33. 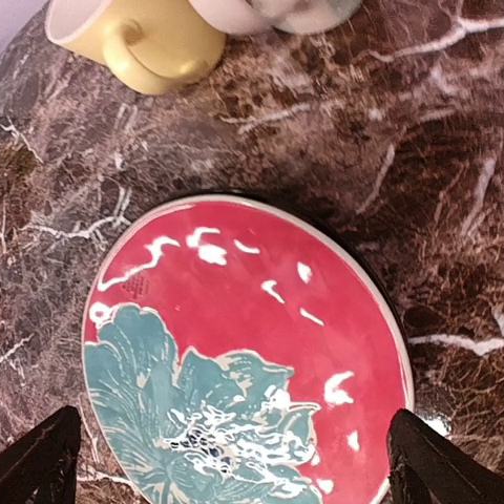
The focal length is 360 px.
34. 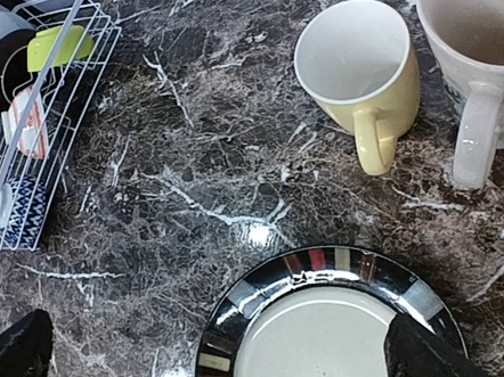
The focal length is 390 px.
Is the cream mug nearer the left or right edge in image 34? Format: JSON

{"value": "right"}

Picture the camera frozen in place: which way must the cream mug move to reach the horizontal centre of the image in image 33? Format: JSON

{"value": "right"}

